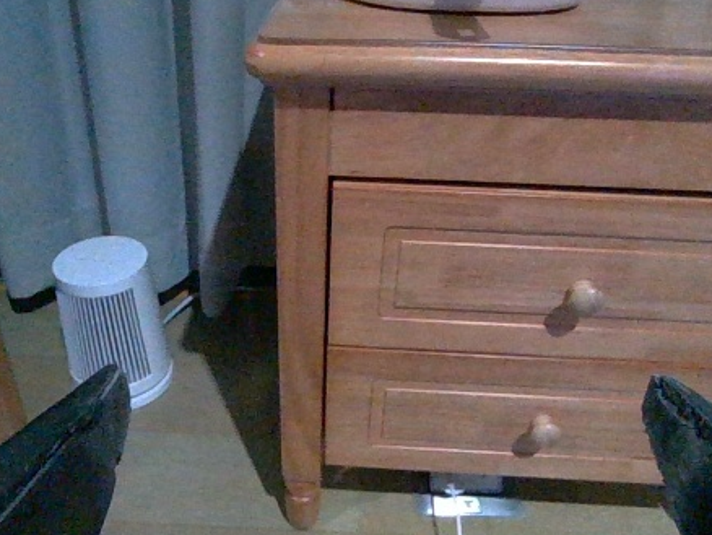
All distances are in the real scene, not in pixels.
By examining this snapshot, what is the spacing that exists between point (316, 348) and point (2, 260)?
574mm

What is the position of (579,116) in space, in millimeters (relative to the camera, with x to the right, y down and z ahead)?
(131, -89, 384)

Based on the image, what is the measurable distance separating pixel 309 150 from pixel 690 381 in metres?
0.325

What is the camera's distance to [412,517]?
2.255ft

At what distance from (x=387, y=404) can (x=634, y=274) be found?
206 mm

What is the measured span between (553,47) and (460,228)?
0.124m

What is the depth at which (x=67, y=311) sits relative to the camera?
0.748 meters

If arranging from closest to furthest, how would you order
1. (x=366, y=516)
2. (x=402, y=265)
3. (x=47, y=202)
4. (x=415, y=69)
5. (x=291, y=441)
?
(x=415, y=69) → (x=402, y=265) → (x=291, y=441) → (x=366, y=516) → (x=47, y=202)

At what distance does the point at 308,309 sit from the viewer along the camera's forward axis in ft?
1.529

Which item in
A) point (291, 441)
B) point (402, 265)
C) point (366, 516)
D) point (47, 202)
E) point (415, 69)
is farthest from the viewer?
point (47, 202)

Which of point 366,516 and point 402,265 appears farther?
point 366,516

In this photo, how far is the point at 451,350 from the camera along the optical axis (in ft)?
1.589

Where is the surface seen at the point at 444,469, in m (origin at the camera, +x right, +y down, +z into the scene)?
(0.076, 0.173, 0.564)

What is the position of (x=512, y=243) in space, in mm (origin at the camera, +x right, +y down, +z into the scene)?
(104, -16, 436)

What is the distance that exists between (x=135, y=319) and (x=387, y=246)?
437 millimetres

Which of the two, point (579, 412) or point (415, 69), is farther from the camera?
point (579, 412)

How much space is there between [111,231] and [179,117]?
0.593 ft

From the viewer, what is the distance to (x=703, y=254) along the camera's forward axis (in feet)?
1.437

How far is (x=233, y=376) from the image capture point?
33.22 inches

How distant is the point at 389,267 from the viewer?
449 mm

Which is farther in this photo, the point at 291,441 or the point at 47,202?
the point at 47,202

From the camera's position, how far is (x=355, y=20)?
421 mm

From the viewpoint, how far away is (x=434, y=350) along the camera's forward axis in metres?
0.485
